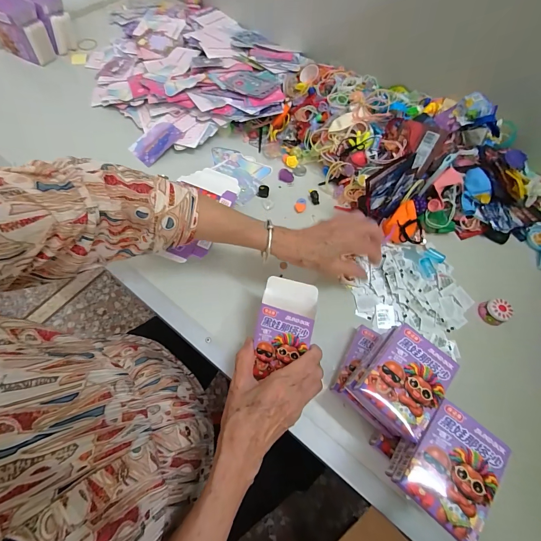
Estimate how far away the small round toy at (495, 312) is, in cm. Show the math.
Edge pixels: (477, 311), (513, 311)
Physical size ≈ 5.0 cm
Size in the image = 513 - 477 = 36 px
Focal length ≈ 290 px
Distance from the camera = focal length × physical size / size in the image = 290 × 5.0 / 36 = 40.3 cm
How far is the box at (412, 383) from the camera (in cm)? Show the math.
Edge pixels: (433, 344), (380, 422)
Physical size ≈ 9.5 cm
Size in the image = √((433 - 380)² + (422 - 344)²) = 94 px
Distance from the camera = focal length × physical size / size in the image = 290 × 9.5 / 94 = 29.3 cm
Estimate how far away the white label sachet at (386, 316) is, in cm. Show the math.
Edge pixels: (385, 304), (385, 329)
Physical size ≈ 3.6 cm
Size in the image = 329 - 304 = 25 px
Distance from the camera = focal length × physical size / size in the image = 290 × 3.6 / 25 = 41.8 cm
